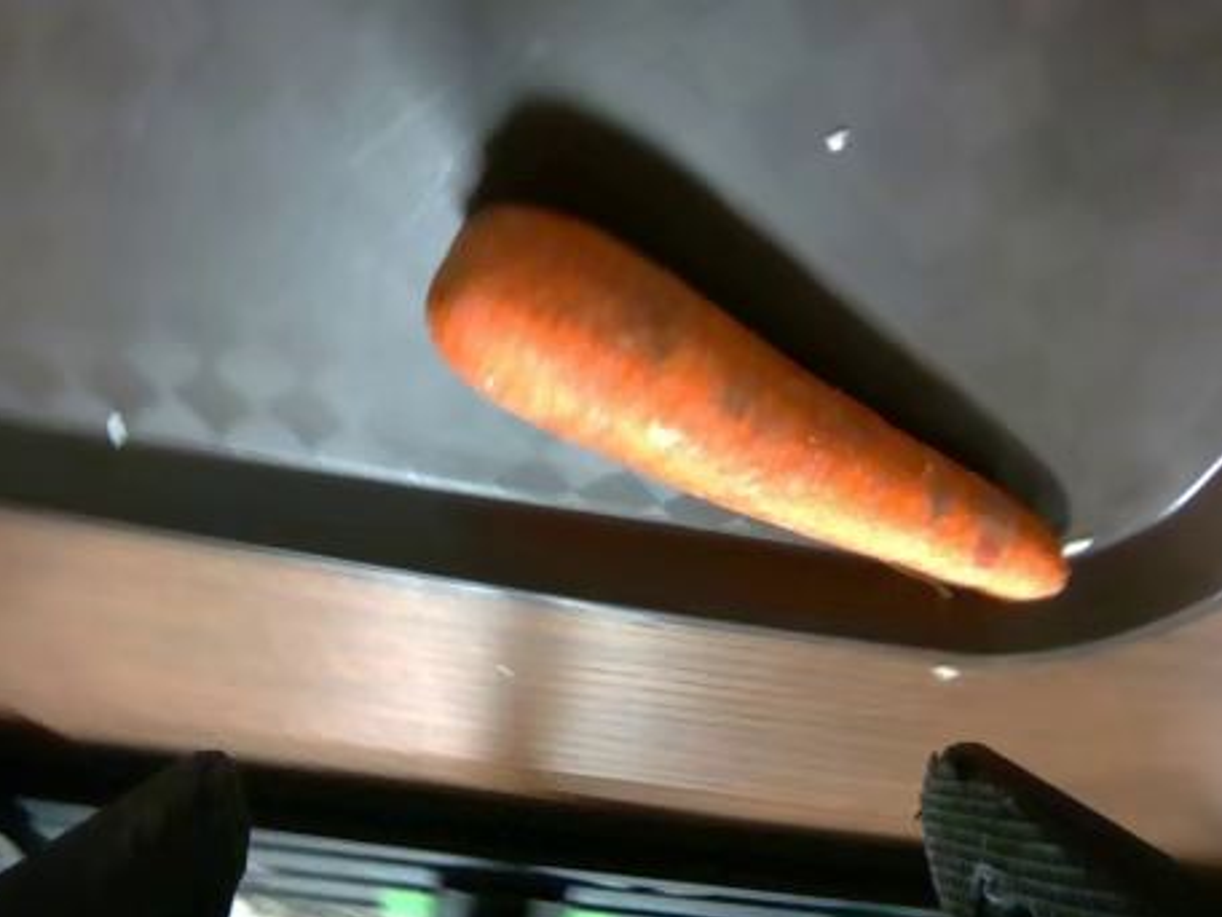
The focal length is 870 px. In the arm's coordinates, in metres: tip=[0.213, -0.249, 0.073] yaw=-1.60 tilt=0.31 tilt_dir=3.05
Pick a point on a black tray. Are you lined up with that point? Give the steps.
Black tray: at (100, 210)
Spot straight below the gripper: (588, 463)
Error right in the picture ≈ -0.080 m
Error up in the picture ≈ 0.026 m
Picture right, in the arm's axes = (cos(yaw), sin(yaw)) = (cos(-1.60), sin(-1.60)) = (-0.029, -1.000)
Picture up, in the arm's axes = (-sin(yaw), cos(yaw)) = (1.000, -0.029)
Move = error right × picture right + error up × picture up = -0.080 × (-0.029, -1.000) + 0.026 × (1.000, -0.029) = (0.028, 0.079) m
Target = tip + move = (0.213, -0.249) + (0.028, 0.079) = (0.241, -0.170) m
Distance to move = √(0.028² + 0.079²) = 0.084 m
Lined up (within 0.02 m)? 0.084 ≥ 0.02, so no
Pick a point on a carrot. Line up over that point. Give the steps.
Carrot: at (574, 333)
Spot straight below the gripper: (588, 463)
Error right in the picture ≈ -0.002 m
Error up in the picture ≈ 0.023 m
Picture right, in the arm's axes = (cos(yaw), sin(yaw)) = (cos(-1.60), sin(-1.60)) = (-0.029, -1.000)
Picture up, in the arm's axes = (-sin(yaw), cos(yaw)) = (1.000, -0.029)
Move = error right × picture right + error up × picture up = -0.002 × (-0.029, -1.000) + 0.023 × (1.000, -0.029) = (0.023, 0.001) m
Target = tip + move = (0.213, -0.249) + (0.023, 0.001) = (0.236, -0.248) m
Distance to move = √(0.023² + 0.001²) = 0.023 m
Lined up before moving (within 0.02 m)? 0.023 ≥ 0.02, so no
